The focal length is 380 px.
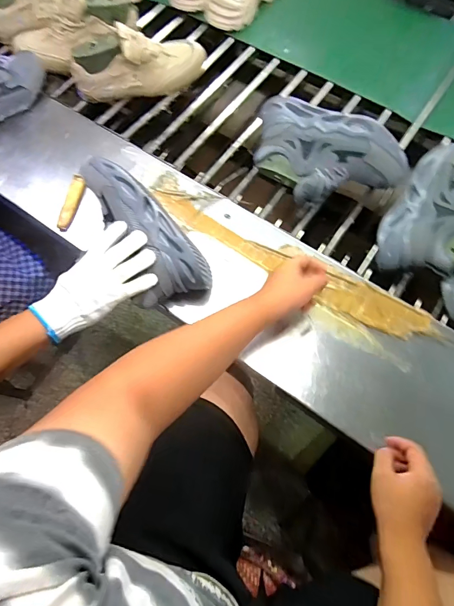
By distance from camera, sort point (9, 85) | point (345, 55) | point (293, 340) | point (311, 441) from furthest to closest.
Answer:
1. point (311, 441)
2. point (345, 55)
3. point (9, 85)
4. point (293, 340)

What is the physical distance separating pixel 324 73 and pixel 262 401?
0.99 meters

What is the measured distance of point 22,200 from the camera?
2.369 feet

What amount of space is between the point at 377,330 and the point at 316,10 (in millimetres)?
890

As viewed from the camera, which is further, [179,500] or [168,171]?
[168,171]

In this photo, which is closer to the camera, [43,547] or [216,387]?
[43,547]

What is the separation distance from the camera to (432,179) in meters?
0.71

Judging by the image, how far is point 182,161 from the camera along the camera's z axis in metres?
0.80

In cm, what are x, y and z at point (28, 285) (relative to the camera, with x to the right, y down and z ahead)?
(-44.7, -3.9, 84.9)

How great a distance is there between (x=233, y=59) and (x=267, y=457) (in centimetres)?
118.3

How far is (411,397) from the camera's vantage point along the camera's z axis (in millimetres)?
616

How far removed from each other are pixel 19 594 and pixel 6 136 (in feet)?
2.95

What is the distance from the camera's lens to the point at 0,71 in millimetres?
763

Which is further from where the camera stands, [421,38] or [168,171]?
[421,38]

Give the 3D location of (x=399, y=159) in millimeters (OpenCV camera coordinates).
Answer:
(314, -262, 702)

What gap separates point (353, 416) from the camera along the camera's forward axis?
60.8 centimetres

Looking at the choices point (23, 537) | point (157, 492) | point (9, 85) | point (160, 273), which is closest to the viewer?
point (23, 537)

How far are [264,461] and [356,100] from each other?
1.09m

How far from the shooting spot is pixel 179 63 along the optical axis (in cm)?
83.0

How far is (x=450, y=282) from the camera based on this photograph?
2.194 ft

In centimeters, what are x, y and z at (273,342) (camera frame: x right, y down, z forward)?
(7.8, 6.6, 66.2)

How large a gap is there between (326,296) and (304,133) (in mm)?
314

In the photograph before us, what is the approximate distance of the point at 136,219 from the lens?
60.6 cm
